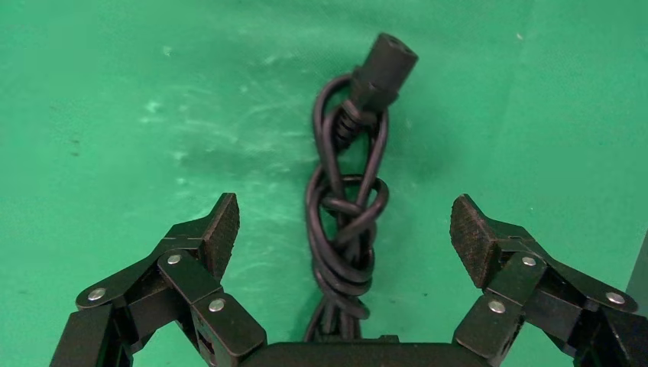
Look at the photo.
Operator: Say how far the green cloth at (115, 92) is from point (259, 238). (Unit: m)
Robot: Approximately 0.133 m.
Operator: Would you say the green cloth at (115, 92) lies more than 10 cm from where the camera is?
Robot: Yes.
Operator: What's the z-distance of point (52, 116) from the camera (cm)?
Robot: Approximately 21.2 cm.
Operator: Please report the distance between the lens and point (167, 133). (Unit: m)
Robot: Approximately 0.219 m.
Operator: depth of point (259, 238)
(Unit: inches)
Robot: Approximately 9.4 in.
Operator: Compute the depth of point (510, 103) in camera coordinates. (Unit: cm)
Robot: Approximately 22.8 cm.
